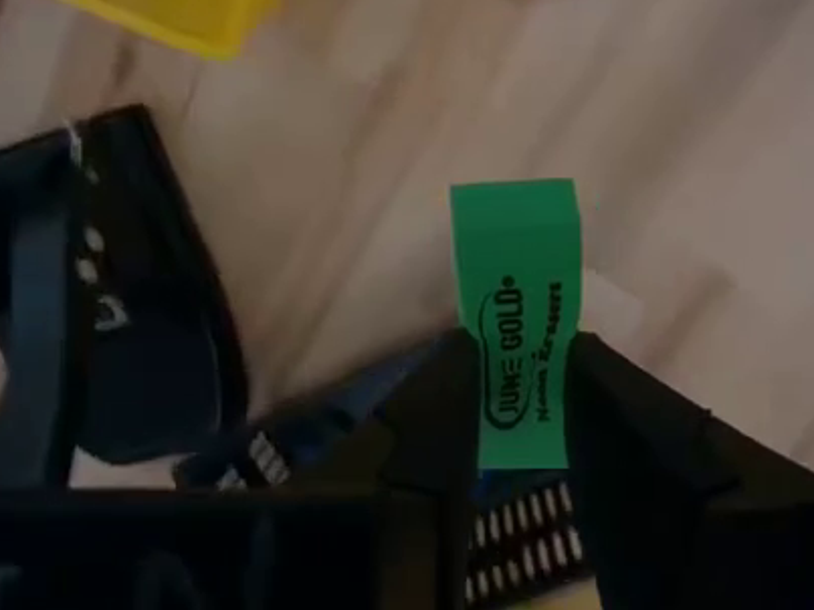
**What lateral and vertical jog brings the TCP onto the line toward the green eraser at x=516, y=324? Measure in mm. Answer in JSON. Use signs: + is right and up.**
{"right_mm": -3, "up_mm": 12}

